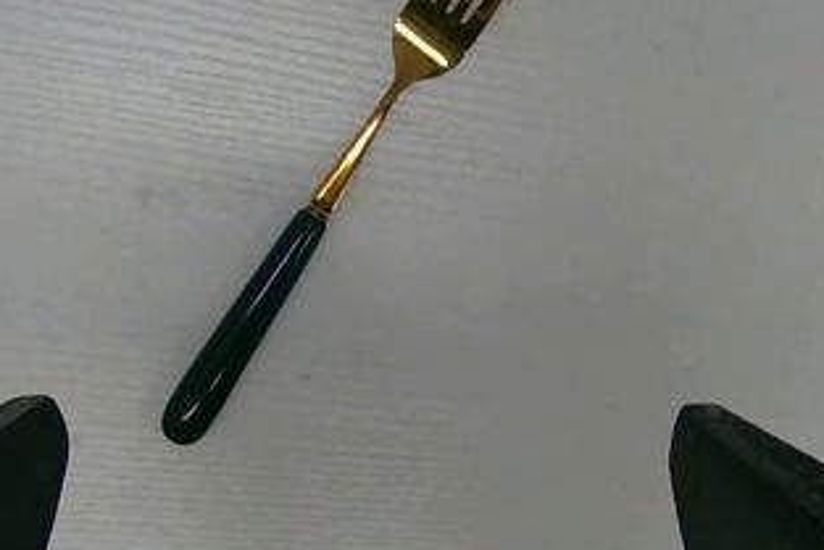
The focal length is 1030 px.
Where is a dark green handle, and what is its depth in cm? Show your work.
Position in the image: (201, 393)
Edge pixels: (171, 439), (320, 216)
Size in pixels = √((320 - 171)² + (439 - 216)²) = 268 px
Actual size ≈ 8.3 cm
Distance = focal length × actual size / size in pixels = 1030 × 8.3 / 268 = 31.9 cm
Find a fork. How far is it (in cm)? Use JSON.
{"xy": [448, 11], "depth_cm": 31.6}
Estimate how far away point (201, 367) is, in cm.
31.6
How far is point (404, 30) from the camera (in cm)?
31.5
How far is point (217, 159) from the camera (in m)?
0.315
